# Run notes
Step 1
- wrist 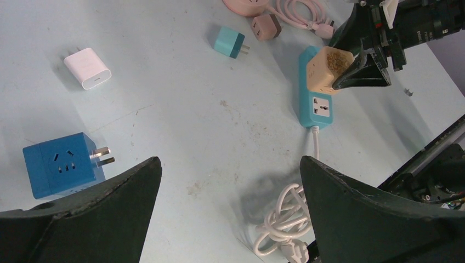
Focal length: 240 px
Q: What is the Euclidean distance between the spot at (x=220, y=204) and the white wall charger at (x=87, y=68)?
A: Approximately 27.1 cm.
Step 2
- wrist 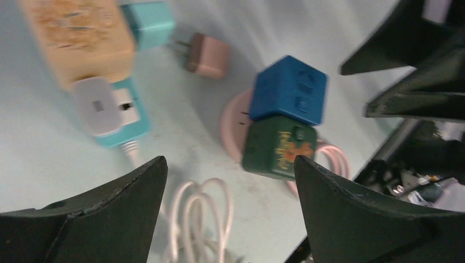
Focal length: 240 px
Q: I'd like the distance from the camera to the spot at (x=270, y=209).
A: Approximately 30.7 cm.
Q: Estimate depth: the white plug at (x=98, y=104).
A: Approximately 17.4 cm.
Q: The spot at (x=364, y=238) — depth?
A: Approximately 7.0 cm.
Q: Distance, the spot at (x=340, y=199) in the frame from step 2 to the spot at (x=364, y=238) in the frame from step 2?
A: Approximately 1.7 cm.
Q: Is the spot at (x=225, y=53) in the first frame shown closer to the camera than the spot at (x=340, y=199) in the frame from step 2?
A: No.
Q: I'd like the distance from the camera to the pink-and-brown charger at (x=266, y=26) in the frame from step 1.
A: Approximately 44.1 cm.
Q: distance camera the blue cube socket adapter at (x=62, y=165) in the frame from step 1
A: Approximately 25.5 cm.
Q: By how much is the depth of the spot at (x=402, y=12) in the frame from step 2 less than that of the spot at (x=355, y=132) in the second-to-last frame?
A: 22.8 cm.
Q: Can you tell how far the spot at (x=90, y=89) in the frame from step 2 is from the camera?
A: Approximately 17.2 cm.
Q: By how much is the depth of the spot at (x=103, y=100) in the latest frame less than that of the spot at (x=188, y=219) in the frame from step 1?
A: 15.7 cm.
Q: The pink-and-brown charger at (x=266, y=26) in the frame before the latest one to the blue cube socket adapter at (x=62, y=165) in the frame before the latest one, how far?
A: Approximately 38.9 cm.
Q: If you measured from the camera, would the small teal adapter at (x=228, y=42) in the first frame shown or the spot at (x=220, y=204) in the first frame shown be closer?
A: The spot at (x=220, y=204) in the first frame shown.
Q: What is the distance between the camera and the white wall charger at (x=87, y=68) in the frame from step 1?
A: Approximately 32.5 cm.
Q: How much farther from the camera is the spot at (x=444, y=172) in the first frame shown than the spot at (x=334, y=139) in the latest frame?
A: 9.5 cm.
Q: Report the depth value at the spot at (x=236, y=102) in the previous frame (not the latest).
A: Approximately 40.7 cm.
